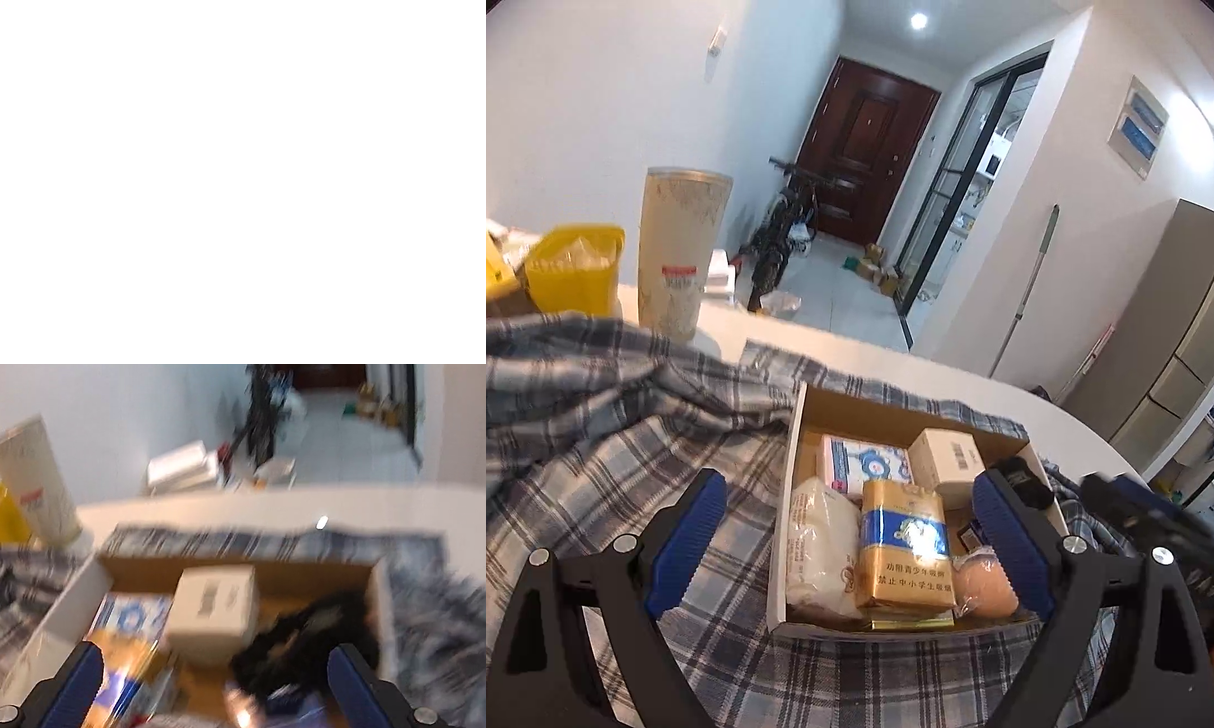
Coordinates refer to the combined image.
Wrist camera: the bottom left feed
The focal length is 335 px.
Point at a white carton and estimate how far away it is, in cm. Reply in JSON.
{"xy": [215, 610], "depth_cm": 20.1}
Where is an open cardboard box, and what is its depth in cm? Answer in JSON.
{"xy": [68, 607], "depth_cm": 25.3}
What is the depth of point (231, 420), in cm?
242.5
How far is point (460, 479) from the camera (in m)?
1.100
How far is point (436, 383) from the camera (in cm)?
98.8
